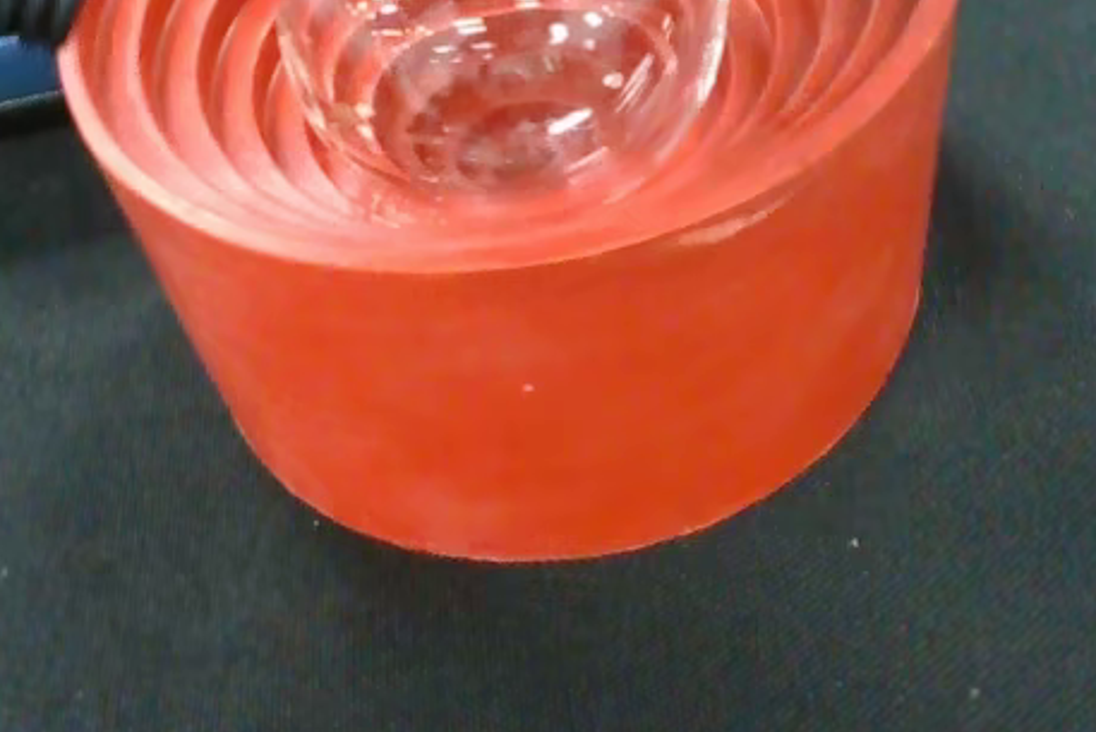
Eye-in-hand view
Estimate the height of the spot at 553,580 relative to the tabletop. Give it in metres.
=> 0.000 meters
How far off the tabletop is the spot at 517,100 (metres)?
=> 0.037 meters
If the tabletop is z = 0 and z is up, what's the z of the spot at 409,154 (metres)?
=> 0.033 meters
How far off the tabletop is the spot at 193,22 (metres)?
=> 0.041 meters
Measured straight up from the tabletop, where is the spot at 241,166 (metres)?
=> 0.036 meters
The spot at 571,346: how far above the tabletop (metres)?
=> 0.037 meters
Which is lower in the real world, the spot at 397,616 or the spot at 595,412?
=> The spot at 397,616
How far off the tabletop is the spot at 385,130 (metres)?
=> 0.036 meters
